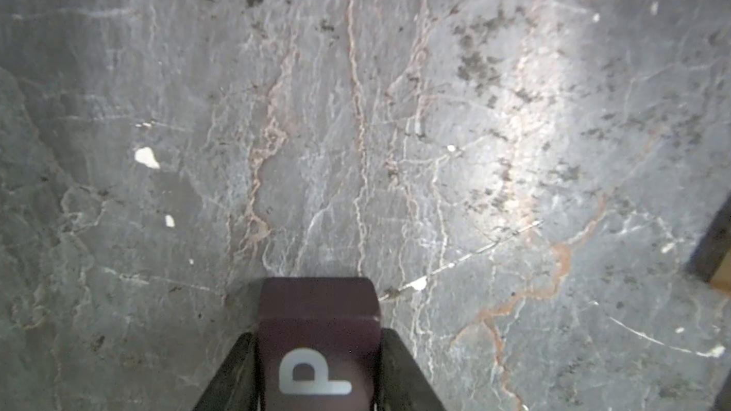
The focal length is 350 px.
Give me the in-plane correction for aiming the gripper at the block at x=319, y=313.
Right 0.1 cm, up 2.1 cm.
